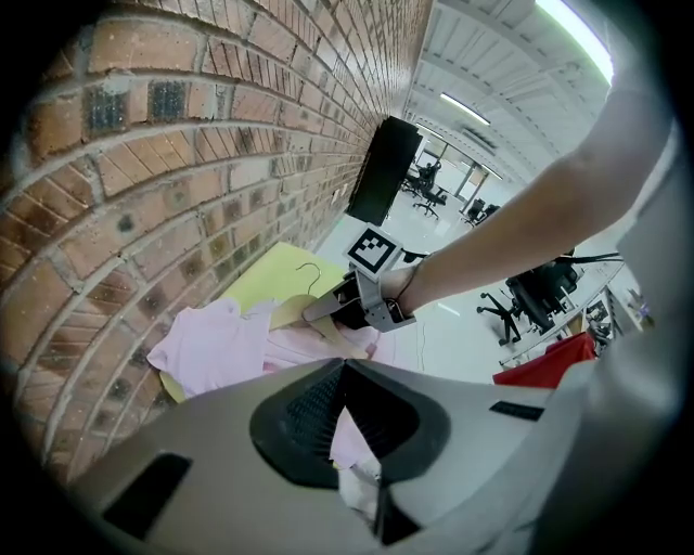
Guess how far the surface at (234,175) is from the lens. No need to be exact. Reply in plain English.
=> Looks like 22 centimetres.
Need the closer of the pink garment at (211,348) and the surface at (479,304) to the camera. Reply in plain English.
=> Closer: the pink garment at (211,348)
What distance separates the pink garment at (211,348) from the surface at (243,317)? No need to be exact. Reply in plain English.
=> 8 centimetres or so.
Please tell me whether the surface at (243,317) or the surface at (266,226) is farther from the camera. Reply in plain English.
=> The surface at (266,226) is further away.
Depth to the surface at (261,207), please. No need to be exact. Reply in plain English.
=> Close to 35 centimetres.
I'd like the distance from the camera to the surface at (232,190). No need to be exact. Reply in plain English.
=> Depth: 24 centimetres.
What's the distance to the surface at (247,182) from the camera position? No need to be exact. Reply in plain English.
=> It's about 26 centimetres away.
